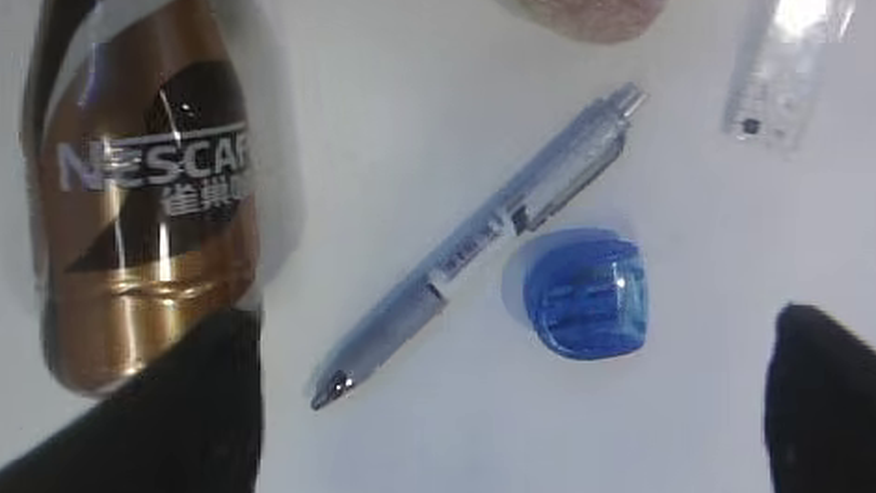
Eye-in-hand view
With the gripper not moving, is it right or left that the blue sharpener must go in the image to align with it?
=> left
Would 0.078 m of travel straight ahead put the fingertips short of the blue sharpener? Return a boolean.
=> True
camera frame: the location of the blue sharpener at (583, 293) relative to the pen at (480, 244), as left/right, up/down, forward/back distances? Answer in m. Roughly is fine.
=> right by 0.03, down by 0.02, forward by 0.00
